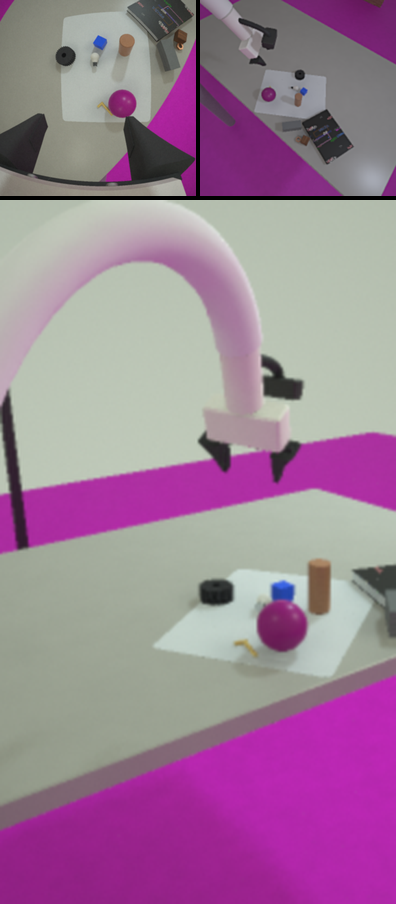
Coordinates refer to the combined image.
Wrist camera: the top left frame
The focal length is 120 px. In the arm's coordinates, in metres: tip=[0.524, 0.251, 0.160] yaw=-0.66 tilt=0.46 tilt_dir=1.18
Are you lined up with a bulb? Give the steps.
Bulb: pixel (94, 59)
Spot straight below the gripper: (105, 98)
Error right in the image: about -0.028 m
Error up in the image: about 0.100 m
Image right, in the arm's axes = (cos(yaw), sin(yaw)) = (cos(-0.66), sin(-0.66)) = (0.790, -0.613)
Image up, in the arm's axes = (-sin(yaw), cos(yaw)) = (0.613, 0.790)
Move = error right * image right + error up * image up = -0.028 * (0.790, -0.613) + 0.100 * (0.613, 0.790) = (0.039, 0.096) m
Goal = tip + move = (0.524, 0.251) + (0.039, 0.096) = (0.563, 0.347) m
Length of the move = sqrt(0.039^2 + 0.096^2) = 0.104 m
Lined up (within 0.02 m)? 0.104 >= 0.02, so no
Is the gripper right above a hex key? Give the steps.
Hex key: pixel (105, 107)
Spot straight below the gripper: (105, 98)
Error right in the image: about 0.000 m
Error up in the image: about -0.023 m
Image right, in the arm's axes = (cos(yaw), sin(yaw)) = (cos(-0.66), sin(-0.66)) = (0.790, -0.613)
Image up, in the arm's axes = (-sin(yaw), cos(yaw)) = (0.613, 0.790)
Move = error right * image right + error up * image up = 0.000 * (0.790, -0.613) + (-0.023) * (0.613, 0.790) = (-0.014, -0.018) m
Goal = tip + move = (0.524, 0.251) + (-0.014, -0.018) = (0.510, 0.233) m
Length of the move = sqrt((-0.014)^2 + (-0.018)^2) = 0.023 m
Lined up (within 0.02 m)? 0.023 >= 0.02, so no
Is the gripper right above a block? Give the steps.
Block: pixel (168, 54)
Spot straight below the gripper: (105, 98)
Error right in the image: about 0.155 m
Error up in the image: about 0.115 m
Image right, in the arm's axes = (cos(yaw), sin(yaw)) = (cos(-0.66), sin(-0.66)) = (0.790, -0.613)
Image up, in the arm's axes = (-sin(yaw), cos(yaw)) = (0.613, 0.790)
Move = error right * image right + error up * image up = 0.155 * (0.790, -0.613) + 0.115 * (0.613, 0.790) = (0.193, -0.004) m
Goal = tip + move = (0.524, 0.251) + (0.193, -0.004) = (0.717, 0.247) m
Length of the move = sqrt(0.193^2 + (-0.004)^2) = 0.193 m
Lined up (within 0.02 m)? 0.193 >= 0.02, so no
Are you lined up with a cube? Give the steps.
Cube: pixel (100, 42)
Spot straight below the gripper: (105, 98)
Error right in the image: about -0.015 m
Error up in the image: about 0.142 m
Image right, in the arm's axes = (cos(yaw), sin(yaw)) = (cos(-0.66), sin(-0.66)) = (0.790, -0.613)
Image up, in the arm's axes = (-sin(yaw), cos(yaw)) = (0.613, 0.790)
Move = error right * image right + error up * image up = -0.015 * (0.790, -0.613) + 0.142 * (0.613, 0.790) = (0.075, 0.121) m
Goal = tip + move = (0.524, 0.251) + (0.075, 0.121) = (0.599, 0.372) m
Length of the move = sqrt(0.075^2 + 0.121^2) = 0.142 m
Lined up (within 0.02 m)? 0.142 >= 0.02, so no
